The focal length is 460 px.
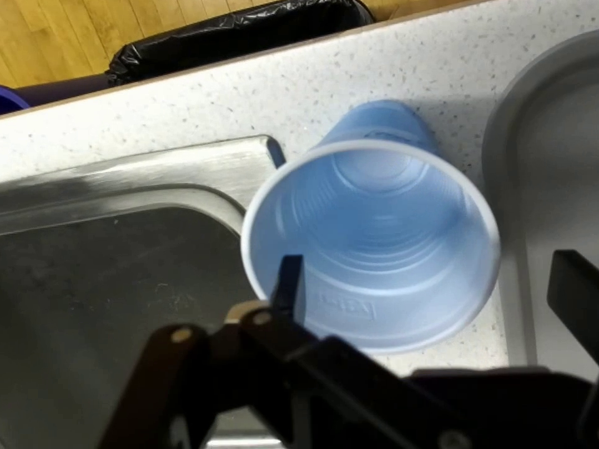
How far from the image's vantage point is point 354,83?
0.248 m

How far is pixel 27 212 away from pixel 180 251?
17.3 centimetres

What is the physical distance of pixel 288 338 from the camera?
104 millimetres

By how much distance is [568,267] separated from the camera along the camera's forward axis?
13.9 cm

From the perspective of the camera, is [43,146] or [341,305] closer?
[341,305]

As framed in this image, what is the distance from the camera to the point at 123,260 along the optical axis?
20.65 inches

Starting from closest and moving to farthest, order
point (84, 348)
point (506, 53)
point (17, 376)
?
1. point (506, 53)
2. point (17, 376)
3. point (84, 348)

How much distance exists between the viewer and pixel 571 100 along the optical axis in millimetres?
225

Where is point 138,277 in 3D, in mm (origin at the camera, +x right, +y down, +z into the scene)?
(-180, 60, 533)

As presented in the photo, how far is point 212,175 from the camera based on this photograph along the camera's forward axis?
294mm

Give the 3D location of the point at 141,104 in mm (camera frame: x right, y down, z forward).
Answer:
(-95, -73, 284)

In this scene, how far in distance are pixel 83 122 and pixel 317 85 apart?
0.152 metres

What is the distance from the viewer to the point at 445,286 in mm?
190

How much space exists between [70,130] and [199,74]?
9.9 cm

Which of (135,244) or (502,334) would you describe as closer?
(502,334)

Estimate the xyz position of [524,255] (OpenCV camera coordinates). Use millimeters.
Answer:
(139, 19, 270)

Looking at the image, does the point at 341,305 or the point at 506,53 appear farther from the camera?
the point at 506,53

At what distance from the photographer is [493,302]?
0.974 feet

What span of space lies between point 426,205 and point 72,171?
0.764 feet

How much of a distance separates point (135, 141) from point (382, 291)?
188mm

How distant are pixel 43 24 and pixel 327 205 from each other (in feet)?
4.077

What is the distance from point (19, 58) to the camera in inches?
49.33

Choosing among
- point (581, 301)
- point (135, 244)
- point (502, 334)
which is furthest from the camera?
point (135, 244)
